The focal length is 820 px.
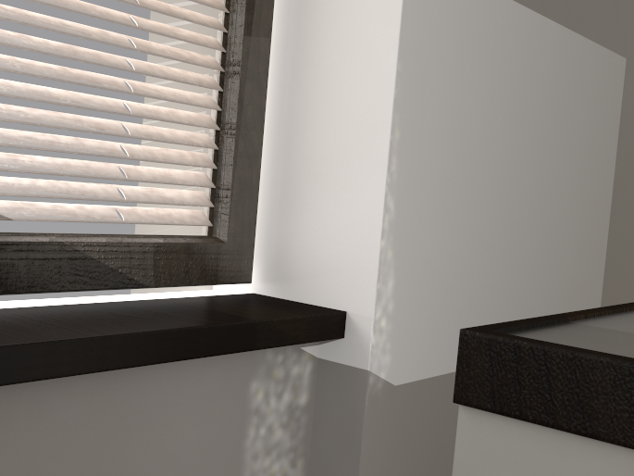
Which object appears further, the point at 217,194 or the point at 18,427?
the point at 217,194

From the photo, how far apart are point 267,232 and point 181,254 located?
211 millimetres

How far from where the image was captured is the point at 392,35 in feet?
4.57

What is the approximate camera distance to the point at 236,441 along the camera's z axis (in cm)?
134

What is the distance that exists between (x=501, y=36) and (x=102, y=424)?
1086mm

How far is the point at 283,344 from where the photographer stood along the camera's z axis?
4.33 ft

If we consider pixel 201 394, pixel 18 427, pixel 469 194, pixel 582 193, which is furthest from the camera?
pixel 582 193

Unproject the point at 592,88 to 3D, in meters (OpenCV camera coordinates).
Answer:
(0.69, -0.37, 2.07)

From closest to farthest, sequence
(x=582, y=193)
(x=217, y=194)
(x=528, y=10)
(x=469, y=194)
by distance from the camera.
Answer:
(x=217, y=194), (x=469, y=194), (x=528, y=10), (x=582, y=193)

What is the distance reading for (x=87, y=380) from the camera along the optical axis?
43.1 inches

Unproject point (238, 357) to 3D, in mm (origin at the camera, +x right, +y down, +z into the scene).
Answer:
(-127, 192, 1322)

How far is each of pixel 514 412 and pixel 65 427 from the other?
28.0 inches

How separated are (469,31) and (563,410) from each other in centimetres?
116

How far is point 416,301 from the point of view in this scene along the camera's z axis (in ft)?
4.97

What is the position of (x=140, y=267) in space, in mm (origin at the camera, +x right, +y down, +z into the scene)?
(-290, 48, 1342)

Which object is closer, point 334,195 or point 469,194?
point 334,195

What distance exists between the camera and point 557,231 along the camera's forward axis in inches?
78.4

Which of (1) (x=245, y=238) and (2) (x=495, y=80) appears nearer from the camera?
(1) (x=245, y=238)

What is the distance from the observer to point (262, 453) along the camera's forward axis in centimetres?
139

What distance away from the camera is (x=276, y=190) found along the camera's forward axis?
1.55 metres

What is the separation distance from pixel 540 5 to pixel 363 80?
0.59 metres

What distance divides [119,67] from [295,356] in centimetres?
57

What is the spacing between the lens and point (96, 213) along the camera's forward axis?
4.30 feet
